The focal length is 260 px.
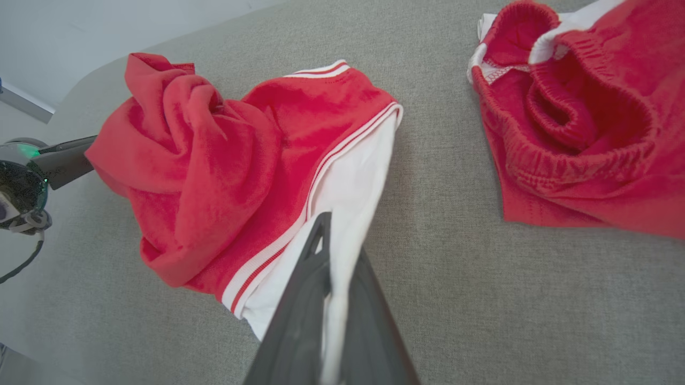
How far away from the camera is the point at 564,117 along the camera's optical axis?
0.131 metres

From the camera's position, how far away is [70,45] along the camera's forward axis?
0.624 m

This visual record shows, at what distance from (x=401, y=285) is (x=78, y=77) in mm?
1071

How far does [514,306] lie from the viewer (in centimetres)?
13.7

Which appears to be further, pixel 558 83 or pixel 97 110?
pixel 97 110

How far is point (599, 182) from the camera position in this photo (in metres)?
0.114

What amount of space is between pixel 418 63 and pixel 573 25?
0.101 m

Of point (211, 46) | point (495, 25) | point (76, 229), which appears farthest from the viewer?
point (211, 46)

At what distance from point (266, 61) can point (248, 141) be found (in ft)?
0.540

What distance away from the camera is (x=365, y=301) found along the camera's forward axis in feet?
0.211

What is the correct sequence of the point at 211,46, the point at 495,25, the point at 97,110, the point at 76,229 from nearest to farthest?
the point at 495,25 → the point at 76,229 → the point at 211,46 → the point at 97,110

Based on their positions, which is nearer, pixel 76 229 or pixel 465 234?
pixel 465 234

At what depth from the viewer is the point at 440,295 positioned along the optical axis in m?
0.149

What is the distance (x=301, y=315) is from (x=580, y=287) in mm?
150

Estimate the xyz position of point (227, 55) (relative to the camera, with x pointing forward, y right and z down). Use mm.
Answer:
(302, -132, -158)

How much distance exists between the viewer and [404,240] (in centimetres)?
16.3

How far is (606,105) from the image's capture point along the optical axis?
11.4cm

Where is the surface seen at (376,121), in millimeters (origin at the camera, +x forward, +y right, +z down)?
(159, 21, -42)

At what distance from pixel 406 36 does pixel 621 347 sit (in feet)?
0.812

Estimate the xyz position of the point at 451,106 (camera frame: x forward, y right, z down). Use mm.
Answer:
(183, 77, -60)

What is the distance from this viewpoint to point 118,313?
0.225 m

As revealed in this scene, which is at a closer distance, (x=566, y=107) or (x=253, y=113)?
(x=566, y=107)

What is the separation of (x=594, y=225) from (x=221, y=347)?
0.239m
